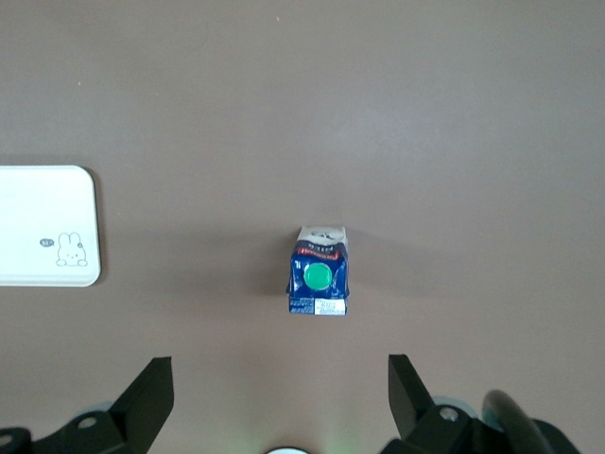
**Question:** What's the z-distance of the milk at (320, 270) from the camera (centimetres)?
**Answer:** 44.6 centimetres from the camera.

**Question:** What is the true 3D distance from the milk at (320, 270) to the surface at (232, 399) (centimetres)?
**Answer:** Around 41.7 centimetres.

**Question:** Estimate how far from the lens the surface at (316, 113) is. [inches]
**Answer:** Roughly 24.3 inches from the viewpoint.

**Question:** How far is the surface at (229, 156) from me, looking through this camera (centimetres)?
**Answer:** That's 63.7 centimetres.

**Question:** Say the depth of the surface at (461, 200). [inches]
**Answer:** 24.6 inches from the camera.

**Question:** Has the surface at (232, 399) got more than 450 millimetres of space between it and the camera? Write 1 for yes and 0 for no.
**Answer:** 1

